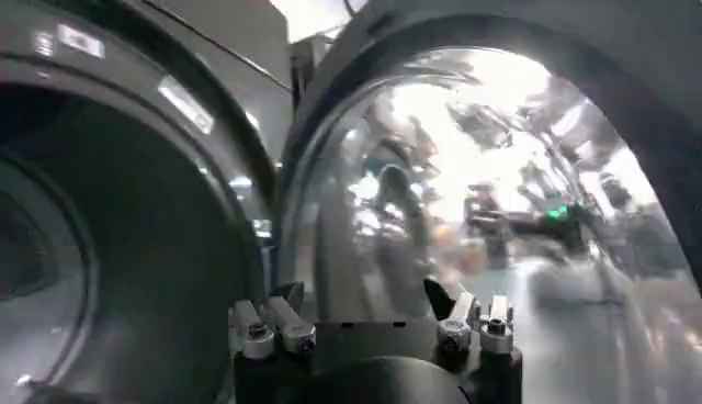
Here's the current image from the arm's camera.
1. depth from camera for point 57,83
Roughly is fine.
~12 in
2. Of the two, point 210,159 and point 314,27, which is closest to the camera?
Point 210,159
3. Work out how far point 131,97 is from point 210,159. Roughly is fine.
~4 in
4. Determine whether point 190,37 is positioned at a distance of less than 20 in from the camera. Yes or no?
Yes
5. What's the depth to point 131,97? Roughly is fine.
~14 in
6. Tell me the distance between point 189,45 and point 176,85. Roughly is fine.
~2 in
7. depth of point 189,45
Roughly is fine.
~16 in
